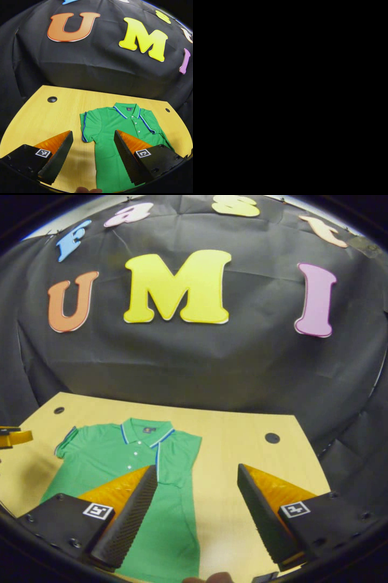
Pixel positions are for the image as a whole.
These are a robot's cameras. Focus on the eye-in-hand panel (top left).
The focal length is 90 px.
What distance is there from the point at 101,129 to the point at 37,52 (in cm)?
57.2

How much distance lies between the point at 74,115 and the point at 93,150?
6.99 inches

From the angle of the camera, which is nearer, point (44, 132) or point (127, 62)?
point (44, 132)

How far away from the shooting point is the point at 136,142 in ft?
0.307

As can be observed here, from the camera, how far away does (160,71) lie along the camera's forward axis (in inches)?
17.62

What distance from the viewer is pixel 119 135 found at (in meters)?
0.124

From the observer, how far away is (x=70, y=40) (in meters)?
0.352

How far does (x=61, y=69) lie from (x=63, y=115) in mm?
302

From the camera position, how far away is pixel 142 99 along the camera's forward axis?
560 millimetres

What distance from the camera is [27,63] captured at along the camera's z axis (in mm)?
370

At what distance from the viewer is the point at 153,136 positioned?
0.278 metres

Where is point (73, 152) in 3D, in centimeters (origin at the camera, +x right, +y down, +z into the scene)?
(-6.9, 19.1, 19.6)

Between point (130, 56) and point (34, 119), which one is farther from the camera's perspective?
point (130, 56)

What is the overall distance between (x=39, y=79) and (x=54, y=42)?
0.928 ft

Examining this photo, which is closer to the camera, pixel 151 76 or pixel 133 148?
pixel 133 148

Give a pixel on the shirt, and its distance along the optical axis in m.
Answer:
(110, 126), 0.313 m

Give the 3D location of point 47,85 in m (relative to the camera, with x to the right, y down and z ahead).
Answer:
(-0.327, -0.087, 0.497)

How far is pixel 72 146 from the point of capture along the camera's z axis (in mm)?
216

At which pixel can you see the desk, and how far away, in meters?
(42, 118), 0.281 meters
